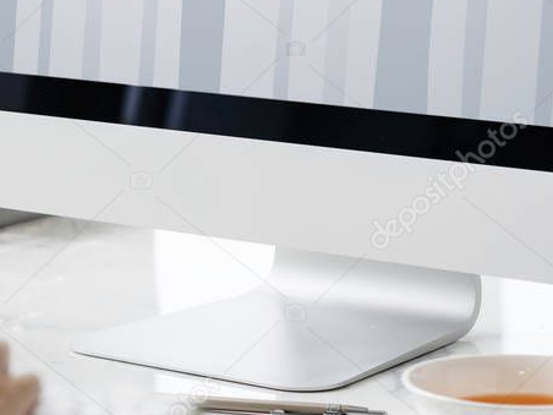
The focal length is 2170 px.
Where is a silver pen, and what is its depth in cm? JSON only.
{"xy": [290, 409], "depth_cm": 107.7}
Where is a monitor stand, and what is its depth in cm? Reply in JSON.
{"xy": [304, 322], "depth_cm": 118.4}
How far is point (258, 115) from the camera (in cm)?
114.3
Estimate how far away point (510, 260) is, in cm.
108.0
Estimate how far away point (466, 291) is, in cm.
119.3
